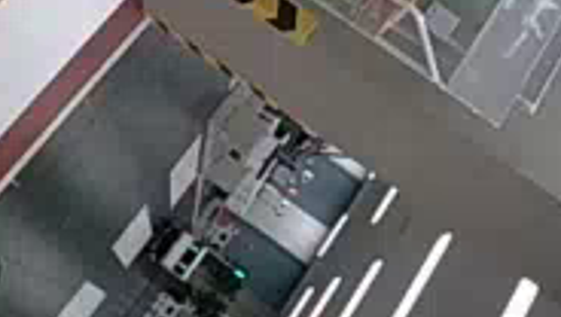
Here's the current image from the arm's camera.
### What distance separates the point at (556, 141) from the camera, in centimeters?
242.6 cm

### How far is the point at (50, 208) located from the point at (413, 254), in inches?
196.8 in

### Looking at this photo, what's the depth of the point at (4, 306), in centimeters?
431.6 cm

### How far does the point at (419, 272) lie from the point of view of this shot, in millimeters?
7196 mm

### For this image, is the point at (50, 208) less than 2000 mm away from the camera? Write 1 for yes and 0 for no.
0

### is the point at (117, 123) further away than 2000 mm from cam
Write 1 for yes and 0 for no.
1

